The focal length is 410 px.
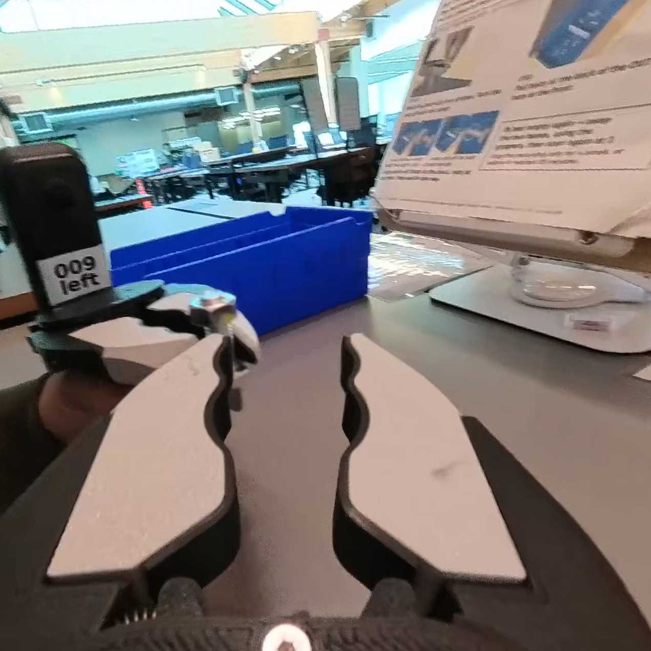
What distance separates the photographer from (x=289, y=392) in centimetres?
35.1

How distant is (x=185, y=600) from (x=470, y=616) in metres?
0.040

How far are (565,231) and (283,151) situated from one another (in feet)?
14.693

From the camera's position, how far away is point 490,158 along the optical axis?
373 mm

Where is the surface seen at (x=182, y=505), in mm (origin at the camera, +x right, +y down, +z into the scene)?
(-25, 31, 67)

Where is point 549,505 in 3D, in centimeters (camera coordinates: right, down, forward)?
(3.9, 3.2, 7.4)

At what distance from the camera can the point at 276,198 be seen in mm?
4067

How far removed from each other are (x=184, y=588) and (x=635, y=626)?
0.062 m

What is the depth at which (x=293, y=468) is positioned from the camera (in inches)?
10.40

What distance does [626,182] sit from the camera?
28.5cm

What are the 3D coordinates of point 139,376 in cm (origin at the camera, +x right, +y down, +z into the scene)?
(-7.6, 2.1, 15.9)

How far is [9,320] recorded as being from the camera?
659mm

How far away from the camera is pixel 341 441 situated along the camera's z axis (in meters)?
0.284

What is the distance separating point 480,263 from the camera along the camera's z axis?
1.975ft

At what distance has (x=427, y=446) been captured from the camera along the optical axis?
85 mm
